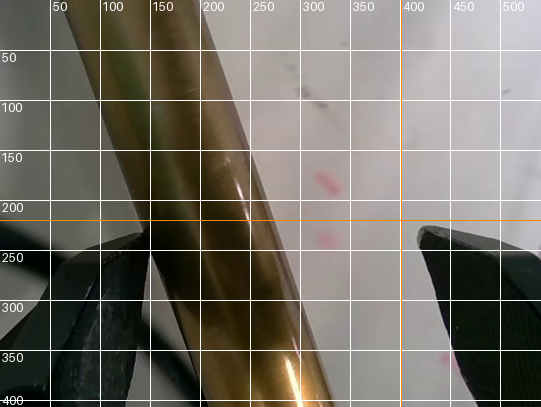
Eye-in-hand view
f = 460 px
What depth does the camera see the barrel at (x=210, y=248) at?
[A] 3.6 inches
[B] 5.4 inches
A
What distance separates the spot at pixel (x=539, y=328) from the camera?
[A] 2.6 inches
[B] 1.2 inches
A
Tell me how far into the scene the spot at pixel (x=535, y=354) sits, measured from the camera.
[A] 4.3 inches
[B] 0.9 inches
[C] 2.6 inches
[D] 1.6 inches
C
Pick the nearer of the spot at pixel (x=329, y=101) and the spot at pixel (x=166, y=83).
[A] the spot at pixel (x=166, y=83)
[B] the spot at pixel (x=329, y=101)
A
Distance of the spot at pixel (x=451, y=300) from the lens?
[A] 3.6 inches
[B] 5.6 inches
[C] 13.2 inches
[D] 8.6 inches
A
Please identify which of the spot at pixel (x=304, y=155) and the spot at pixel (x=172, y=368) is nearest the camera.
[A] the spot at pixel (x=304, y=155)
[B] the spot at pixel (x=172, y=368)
B
